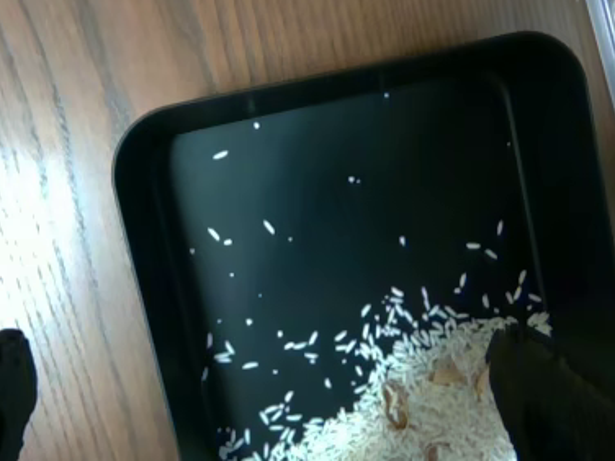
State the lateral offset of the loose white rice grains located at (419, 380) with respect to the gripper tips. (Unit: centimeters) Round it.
right 8
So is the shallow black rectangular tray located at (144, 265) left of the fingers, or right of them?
left
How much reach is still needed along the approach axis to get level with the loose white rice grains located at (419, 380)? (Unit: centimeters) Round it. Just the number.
11
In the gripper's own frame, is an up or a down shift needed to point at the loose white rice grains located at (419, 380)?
down
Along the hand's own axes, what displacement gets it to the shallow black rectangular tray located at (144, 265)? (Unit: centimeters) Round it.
left 5, down 6, forward 10
